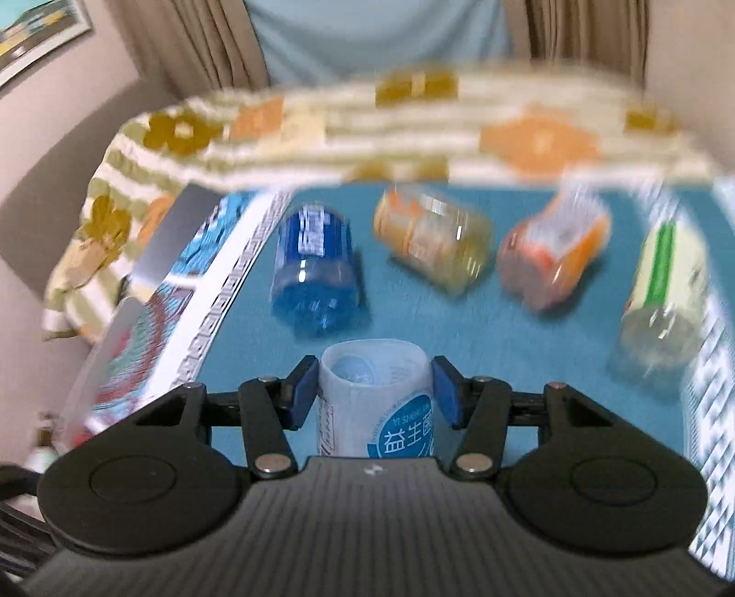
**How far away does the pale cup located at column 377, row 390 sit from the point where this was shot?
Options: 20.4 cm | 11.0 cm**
11.0 cm

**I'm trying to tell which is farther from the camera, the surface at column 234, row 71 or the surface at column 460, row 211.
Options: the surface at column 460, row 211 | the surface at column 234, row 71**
the surface at column 234, row 71

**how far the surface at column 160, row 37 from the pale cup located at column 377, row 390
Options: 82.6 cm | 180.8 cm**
180.8 cm

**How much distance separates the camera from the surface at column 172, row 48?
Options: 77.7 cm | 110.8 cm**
110.8 cm

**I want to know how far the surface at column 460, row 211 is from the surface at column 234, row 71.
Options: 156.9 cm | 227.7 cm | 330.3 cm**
156.9 cm

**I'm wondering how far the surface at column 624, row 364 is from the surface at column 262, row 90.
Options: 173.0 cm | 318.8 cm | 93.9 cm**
173.0 cm

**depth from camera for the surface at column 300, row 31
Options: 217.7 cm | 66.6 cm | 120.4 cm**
120.4 cm

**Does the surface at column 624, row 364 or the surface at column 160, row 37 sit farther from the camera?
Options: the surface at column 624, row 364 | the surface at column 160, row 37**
the surface at column 160, row 37

